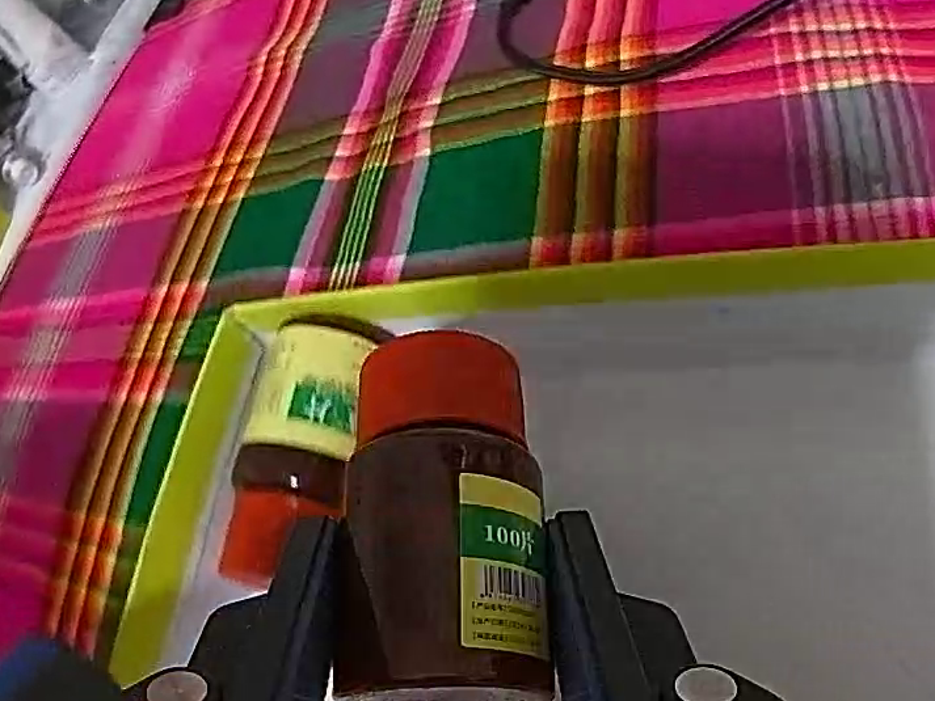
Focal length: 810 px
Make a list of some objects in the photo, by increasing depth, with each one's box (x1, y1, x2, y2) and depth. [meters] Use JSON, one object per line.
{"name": "orange lid", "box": [357, 330, 526, 448], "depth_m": 0.122}
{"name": "orange lid", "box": [218, 487, 338, 588], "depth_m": 0.151}

